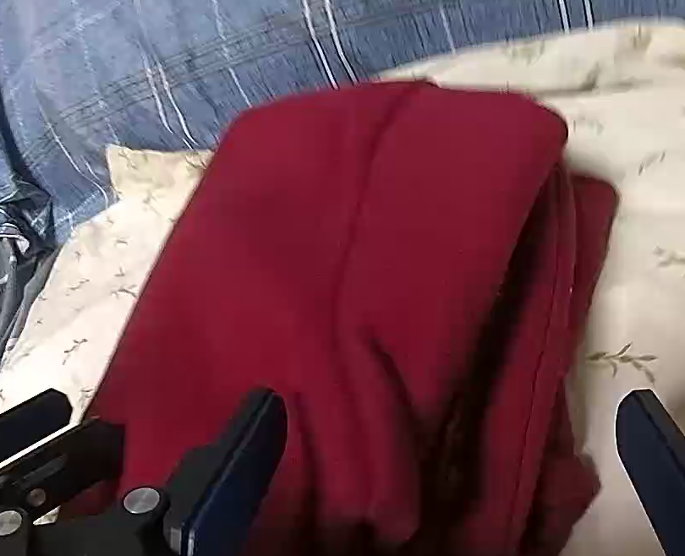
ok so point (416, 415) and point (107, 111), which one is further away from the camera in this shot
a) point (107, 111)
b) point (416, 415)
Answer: a
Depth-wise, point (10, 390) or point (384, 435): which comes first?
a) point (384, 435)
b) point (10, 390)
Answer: a
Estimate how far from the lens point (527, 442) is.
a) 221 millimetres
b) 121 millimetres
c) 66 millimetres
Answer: b
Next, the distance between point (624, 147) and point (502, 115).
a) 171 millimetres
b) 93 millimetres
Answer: b
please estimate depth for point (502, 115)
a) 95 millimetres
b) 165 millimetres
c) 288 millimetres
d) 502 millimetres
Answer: b
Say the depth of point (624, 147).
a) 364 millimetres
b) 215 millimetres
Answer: b
